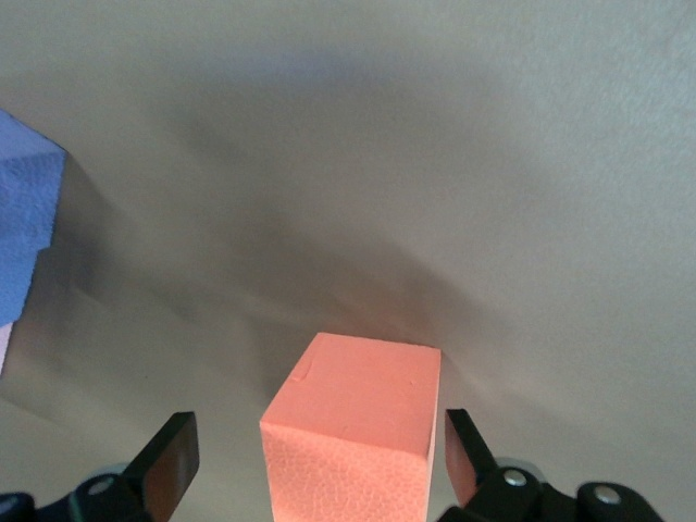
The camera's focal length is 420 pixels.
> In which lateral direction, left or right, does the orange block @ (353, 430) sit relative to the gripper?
Right.
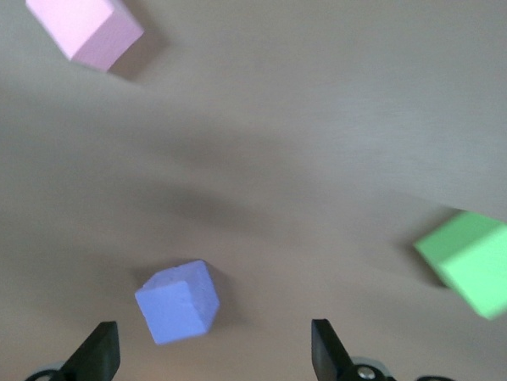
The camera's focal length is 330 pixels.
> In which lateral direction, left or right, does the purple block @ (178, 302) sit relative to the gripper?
Left.
